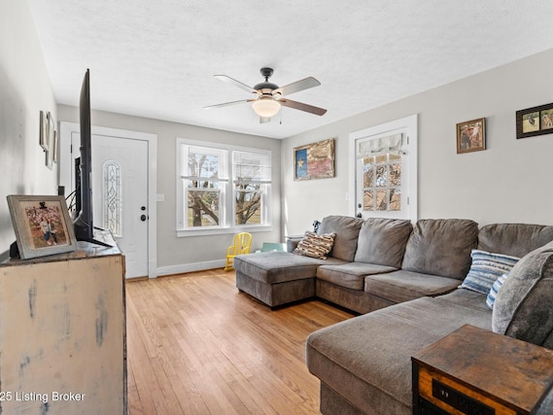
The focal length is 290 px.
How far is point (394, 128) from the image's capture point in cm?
354

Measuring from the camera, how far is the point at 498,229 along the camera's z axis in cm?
241

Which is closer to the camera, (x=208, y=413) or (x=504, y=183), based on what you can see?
(x=208, y=413)

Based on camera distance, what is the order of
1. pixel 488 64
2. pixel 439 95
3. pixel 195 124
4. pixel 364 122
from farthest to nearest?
pixel 195 124
pixel 364 122
pixel 439 95
pixel 488 64

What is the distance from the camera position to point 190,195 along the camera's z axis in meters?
4.70

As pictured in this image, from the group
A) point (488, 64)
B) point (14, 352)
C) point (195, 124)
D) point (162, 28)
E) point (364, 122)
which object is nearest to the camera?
point (14, 352)

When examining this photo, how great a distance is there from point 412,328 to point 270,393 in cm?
90

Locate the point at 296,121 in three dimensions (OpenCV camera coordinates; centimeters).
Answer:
(32, -131, 437)

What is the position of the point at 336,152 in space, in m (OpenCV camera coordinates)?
(0.94, -0.86, 4.37)

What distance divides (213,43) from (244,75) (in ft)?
1.89

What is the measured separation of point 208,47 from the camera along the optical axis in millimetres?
2331

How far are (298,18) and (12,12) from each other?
160cm

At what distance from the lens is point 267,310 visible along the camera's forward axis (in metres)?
2.98

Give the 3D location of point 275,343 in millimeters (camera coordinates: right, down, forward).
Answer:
(-4, 1087, 2281)

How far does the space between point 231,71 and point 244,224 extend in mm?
2974

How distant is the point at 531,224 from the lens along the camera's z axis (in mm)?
2383

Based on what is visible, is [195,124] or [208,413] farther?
[195,124]

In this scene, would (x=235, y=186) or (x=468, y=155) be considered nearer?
(x=468, y=155)

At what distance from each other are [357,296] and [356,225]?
3.63 feet

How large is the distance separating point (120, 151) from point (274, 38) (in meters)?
2.92

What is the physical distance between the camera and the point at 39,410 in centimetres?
102

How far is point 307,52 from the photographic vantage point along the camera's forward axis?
2396 mm

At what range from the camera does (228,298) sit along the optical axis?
132 inches
